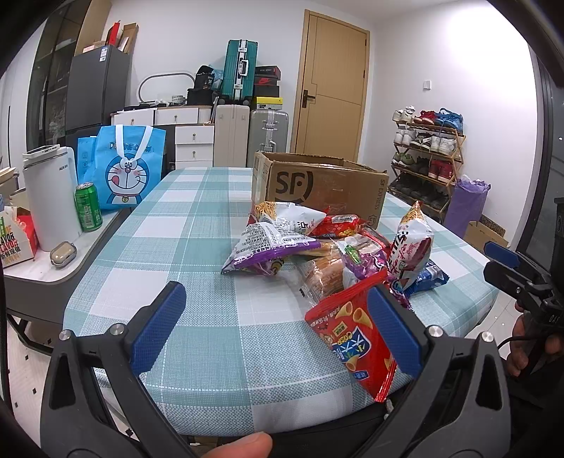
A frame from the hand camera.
How far is the red cone-snack bag @ x=352, y=338 to the tabletop @ x=183, y=247? Use cm. Answer in JSON.
Answer:
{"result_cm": 29.4}
How far back from the lens is the tabletop @ x=183, y=247? Use cm. Answer in JSON.
Answer:
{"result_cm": 34.5}
Seen from the camera, which is farther off, the red cone-snack bag @ x=352, y=338 or the open cardboard box @ x=317, y=187? Answer in JSON.
Answer:
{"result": "open cardboard box"}
What distance separates the open cardboard box @ x=317, y=187 from point x=145, y=242? Use cm. Answer in JSON.
Answer:
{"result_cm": 32.6}
